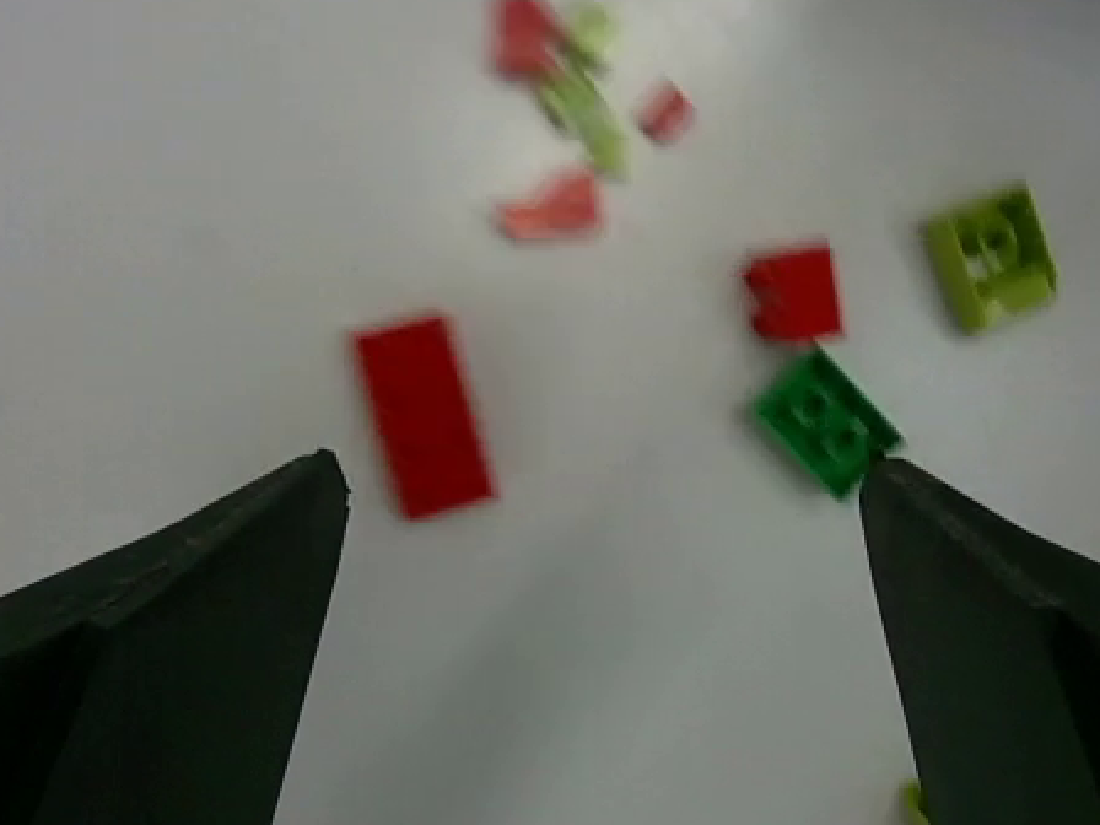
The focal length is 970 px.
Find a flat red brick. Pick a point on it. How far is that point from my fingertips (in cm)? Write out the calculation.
Where the fingertips would meet: at (599, 477), depth ≈ 14.9 cm
Flat red brick: at (421, 411), depth ≈ 30.7 cm
Forward = object depth - fingertip depth = 30.7 - 14.9 = 15.8 cm
Right of the fingertips ≈ -6.4 cm
Down from the fingertips ≈ -0.1 cm
Distance = √(forward² + right² + down²) = √(15.8² + (-6.4)² + (-0.1)²) = 17.0 cm
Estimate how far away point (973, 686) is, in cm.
10.2
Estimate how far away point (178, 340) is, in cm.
31.2
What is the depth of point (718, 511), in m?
0.34
